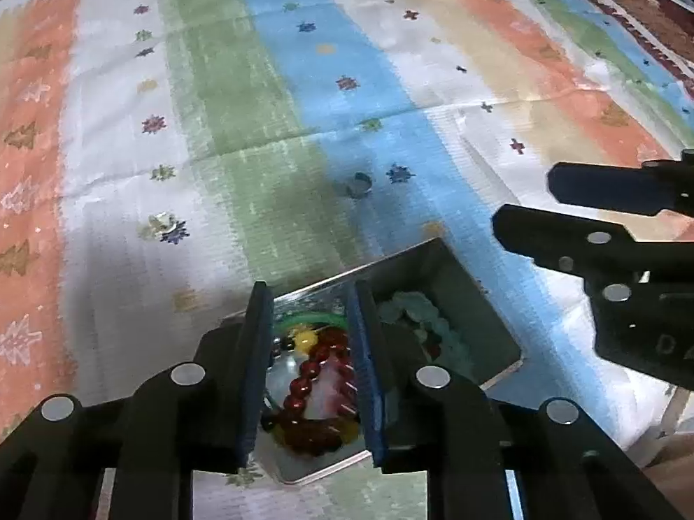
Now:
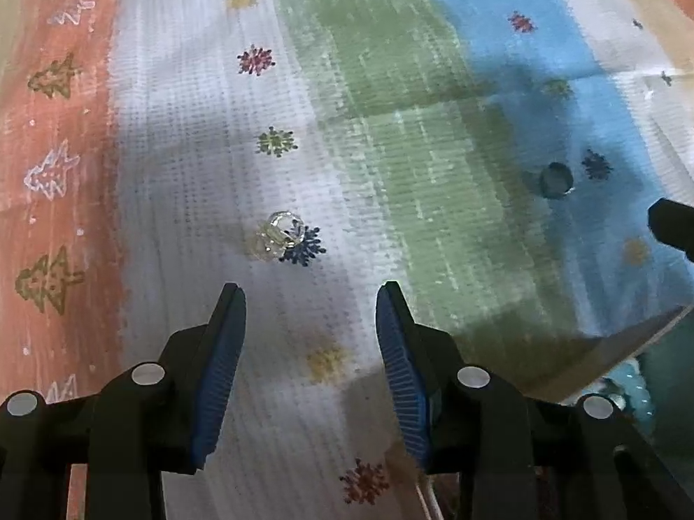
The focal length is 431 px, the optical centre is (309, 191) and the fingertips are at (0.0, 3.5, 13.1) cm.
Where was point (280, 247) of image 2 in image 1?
[161, 233]
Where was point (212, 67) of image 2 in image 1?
[126, 129]
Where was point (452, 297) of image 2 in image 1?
[273, 261]
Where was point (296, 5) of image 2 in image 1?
[184, 86]
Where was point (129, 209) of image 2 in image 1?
[69, 215]
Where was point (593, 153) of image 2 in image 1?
[397, 166]
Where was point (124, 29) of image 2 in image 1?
[69, 105]
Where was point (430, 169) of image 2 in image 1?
[262, 184]
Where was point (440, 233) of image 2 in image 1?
[266, 222]
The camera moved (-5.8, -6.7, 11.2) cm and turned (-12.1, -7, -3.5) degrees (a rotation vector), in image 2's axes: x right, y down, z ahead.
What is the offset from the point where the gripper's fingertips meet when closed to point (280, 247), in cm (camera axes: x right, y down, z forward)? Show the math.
Same point in image 1: (161, 233)
Lens distortion: small
Corrected for the turn = (161, 233) rotated by (12.1, 7, 3.5) degrees = (218, 134)
Shift in y = 134 - 247 = -113 px
Pixels from centre = 134 - 191 = -57 px
Depth = (focal length * move down - pixels from centre * move ahead) / shift = (431 * (-6.7) - (-57) * 11.2) / (-113) = (-2887.7 - (-638.4)) / (-113) = -2249.3 / (-113) = 19.9 cm
Right of the camera = (x - centre x) * depth / focal length = (280 - 309) * 19.9 / 431 = -1.3 cm
Down from the camera = (y - centre y) * depth / focal length = (247 - 191) * 19.9 / 431 = 2.6 cm
From the fingertips = (right, down, depth) - fingertips = (-1.3, 2.6, 19.9) - (0.0, 3.5, 13.1) = (-1.3, -0.9, 6.8) cm
Between the fingers? no
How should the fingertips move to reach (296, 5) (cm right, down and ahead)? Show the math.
Same point in image 1: (184, 86)
Lens distortion: too large to triangulate
Estimated depth ≈ 27.3 cm
Right of the camera ≈ -0.9 cm
Down from the camera ≈ -12.7 cm
From the fingertips = (right, down, depth) - fingertips = (-0.9, -12.7, 27.3) - (0.0, 3.5, 13.1) = (-0.9, -16.2, 14.2) cm
Between the fingers? no
